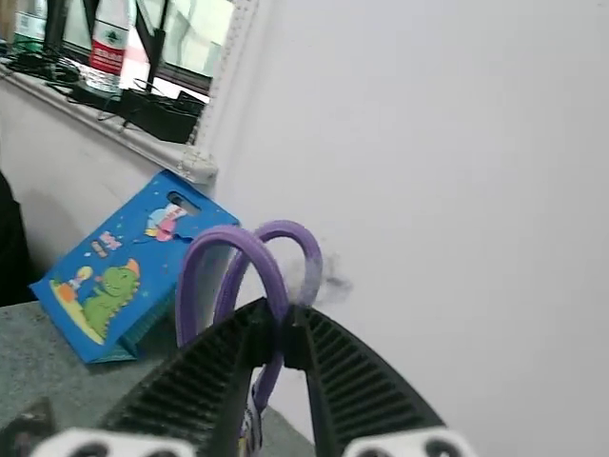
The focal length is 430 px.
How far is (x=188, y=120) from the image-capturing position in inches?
29.91

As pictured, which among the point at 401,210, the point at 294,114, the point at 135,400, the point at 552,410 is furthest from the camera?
the point at 294,114

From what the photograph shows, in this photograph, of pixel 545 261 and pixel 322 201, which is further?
pixel 322 201

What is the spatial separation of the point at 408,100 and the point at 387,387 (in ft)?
1.45

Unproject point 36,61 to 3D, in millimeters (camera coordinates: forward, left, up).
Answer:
(1034, 669, 406)

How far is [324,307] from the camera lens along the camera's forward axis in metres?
0.55

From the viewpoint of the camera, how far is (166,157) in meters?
0.69

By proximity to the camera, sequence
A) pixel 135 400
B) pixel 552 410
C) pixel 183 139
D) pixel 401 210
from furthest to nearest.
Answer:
1. pixel 183 139
2. pixel 401 210
3. pixel 552 410
4. pixel 135 400

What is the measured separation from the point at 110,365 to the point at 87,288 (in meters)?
0.12

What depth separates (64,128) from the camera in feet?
2.89

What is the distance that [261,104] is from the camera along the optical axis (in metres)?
0.61

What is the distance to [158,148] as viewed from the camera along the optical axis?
0.70 m

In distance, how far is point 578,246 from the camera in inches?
15.63

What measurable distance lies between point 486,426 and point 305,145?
38.4cm

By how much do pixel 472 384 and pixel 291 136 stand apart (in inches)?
14.52

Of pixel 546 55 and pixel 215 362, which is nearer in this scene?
pixel 215 362

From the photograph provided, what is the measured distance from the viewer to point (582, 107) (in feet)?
1.29

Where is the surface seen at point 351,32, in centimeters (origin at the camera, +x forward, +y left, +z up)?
(52.3, -4.6, 23.9)

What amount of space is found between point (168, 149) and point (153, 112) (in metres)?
0.10

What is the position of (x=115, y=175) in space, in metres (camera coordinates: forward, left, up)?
(0.791, 0.364, 0.099)

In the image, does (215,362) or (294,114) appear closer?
(215,362)

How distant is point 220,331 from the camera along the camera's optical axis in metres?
0.11

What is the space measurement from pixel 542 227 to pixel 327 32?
0.34m
